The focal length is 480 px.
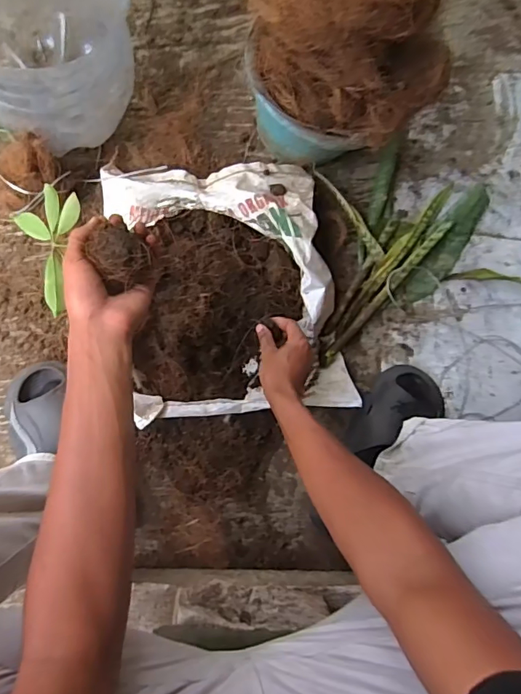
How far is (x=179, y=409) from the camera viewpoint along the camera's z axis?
2.327 ft

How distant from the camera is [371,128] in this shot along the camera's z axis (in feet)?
2.147

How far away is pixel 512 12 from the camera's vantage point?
3.272 feet

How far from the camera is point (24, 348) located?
696 millimetres

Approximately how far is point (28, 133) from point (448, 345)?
28.24 inches

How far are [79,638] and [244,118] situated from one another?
777 millimetres

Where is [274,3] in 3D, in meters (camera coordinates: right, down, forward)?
(0.011, -0.410, 0.581)

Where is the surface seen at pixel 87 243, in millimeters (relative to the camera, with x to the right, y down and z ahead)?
(-164, -97, 427)

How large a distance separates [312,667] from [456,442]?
291 mm

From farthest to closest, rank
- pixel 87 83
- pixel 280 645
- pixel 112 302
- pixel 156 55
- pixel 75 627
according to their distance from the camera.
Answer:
pixel 156 55
pixel 87 83
pixel 280 645
pixel 112 302
pixel 75 627

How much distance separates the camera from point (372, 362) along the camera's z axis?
2.690 feet

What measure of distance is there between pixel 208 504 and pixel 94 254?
0.440 metres

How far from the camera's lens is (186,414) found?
2.339ft

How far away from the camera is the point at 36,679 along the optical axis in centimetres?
30.3

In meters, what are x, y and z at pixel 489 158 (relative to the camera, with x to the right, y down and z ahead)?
(0.385, -0.329, 0.913)

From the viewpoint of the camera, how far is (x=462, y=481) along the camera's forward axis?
0.539 metres

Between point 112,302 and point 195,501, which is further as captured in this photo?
point 195,501

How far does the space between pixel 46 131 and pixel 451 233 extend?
0.657 meters

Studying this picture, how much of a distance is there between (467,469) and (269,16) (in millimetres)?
557

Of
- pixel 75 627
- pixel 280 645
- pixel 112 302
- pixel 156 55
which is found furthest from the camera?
pixel 156 55

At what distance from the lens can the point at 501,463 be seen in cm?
52.1

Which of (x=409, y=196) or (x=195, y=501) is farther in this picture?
(x=409, y=196)

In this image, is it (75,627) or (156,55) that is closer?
(75,627)
